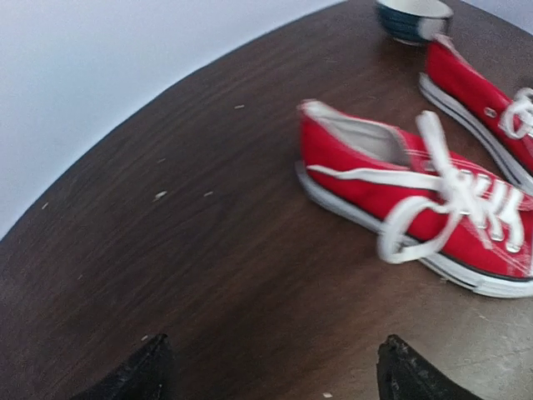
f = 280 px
When laying out callouts, which side of the shoe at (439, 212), right or left, is nearer the gripper?
left

If this photo were cut into a left photo and a right photo, which one, left or right, would the bowl at (411, 21) mostly fit into?
right

With pixel columns counted from the left edge, is the bowl at (411, 21)'s column minus the centre column positive or negative?
positive

Scanning sideways across the image, starting from which edge, right or left, would the shoe turn up later?
left

